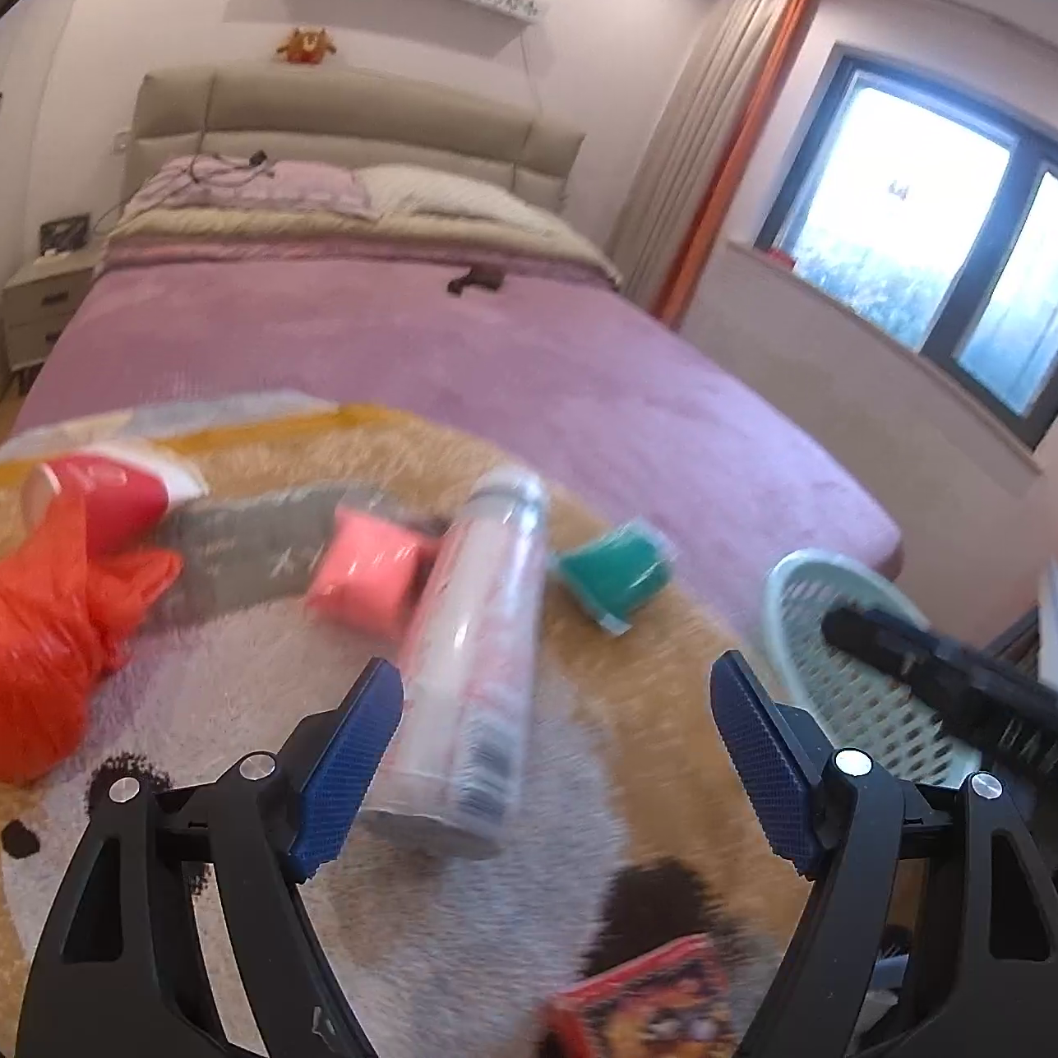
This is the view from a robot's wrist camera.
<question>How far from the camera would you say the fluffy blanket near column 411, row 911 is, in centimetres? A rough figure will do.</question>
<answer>Approximately 13 centimetres</answer>
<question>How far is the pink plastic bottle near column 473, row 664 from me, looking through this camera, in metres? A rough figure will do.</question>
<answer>Approximately 0.15 metres</answer>
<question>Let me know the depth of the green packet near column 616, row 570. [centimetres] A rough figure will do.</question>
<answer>Approximately 24 centimetres</answer>
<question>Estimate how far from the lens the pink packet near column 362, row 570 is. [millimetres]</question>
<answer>Approximately 189 millimetres</answer>
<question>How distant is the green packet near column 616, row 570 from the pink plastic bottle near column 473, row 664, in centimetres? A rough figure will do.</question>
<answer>Approximately 11 centimetres</answer>
